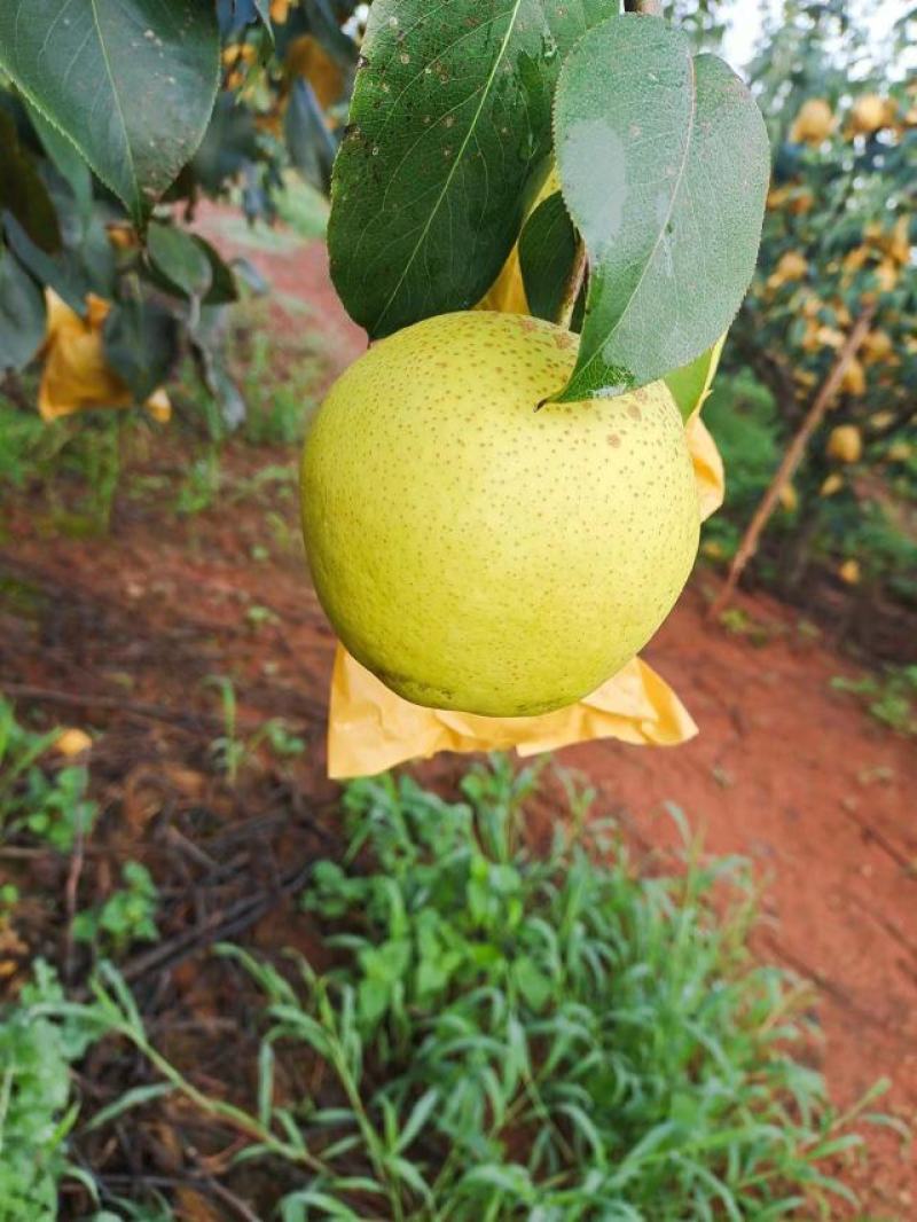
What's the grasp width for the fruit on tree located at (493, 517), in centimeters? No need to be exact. Just about 9 centimeters.
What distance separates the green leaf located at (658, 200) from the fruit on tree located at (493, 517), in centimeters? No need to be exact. Looks like 8 centimeters.
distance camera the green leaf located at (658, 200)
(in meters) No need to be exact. The green leaf located at (658, 200) sits about 0.31 meters away.
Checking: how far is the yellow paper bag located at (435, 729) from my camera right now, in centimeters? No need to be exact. I'd estimate 41 centimeters.
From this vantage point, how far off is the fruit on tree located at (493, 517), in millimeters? Around 329 millimeters.
